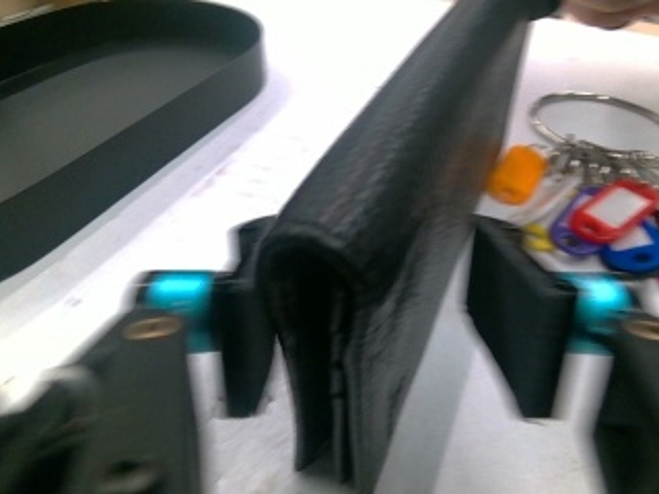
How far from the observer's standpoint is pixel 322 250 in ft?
0.202

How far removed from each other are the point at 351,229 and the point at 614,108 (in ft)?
1.012

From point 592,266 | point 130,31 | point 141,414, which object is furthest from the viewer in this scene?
point 130,31

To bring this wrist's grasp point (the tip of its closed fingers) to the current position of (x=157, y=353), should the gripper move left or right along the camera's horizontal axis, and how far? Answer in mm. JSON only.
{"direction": "left", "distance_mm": 35}

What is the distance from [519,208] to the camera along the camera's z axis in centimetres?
20.7

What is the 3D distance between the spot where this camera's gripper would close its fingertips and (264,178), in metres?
0.126

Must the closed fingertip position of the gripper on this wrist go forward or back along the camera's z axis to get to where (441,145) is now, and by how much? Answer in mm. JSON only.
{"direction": "back", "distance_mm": 26}

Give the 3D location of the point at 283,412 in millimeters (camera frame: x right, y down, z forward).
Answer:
(-14, 51, 137)

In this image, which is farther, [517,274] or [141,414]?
[517,274]

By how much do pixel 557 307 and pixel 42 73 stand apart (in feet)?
1.133

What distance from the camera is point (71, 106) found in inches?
10.72

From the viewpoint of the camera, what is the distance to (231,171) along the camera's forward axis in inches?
8.94

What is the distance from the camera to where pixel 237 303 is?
0.078 metres

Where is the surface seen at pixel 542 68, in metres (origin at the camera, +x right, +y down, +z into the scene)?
(0.161, -0.135, 0.334)

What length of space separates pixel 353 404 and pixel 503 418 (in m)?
0.080

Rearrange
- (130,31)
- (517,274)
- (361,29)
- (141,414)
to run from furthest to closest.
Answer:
(361,29)
(130,31)
(517,274)
(141,414)

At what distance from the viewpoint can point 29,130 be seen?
25.1 cm

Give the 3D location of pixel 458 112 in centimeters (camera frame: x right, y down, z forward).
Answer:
(2.8, -3.0, 9.8)

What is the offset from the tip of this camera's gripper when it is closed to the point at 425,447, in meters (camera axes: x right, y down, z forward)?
(0.017, 0.052, 0.017)

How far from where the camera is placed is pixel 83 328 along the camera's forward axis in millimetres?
158

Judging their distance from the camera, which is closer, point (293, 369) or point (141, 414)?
point (141, 414)

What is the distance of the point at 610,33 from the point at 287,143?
343mm

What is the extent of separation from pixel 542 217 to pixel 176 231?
0.533ft

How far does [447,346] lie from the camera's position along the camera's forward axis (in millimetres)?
156

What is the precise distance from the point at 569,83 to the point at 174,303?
1.110 ft

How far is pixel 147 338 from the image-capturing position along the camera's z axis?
0.066 meters

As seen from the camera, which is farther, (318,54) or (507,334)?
(318,54)
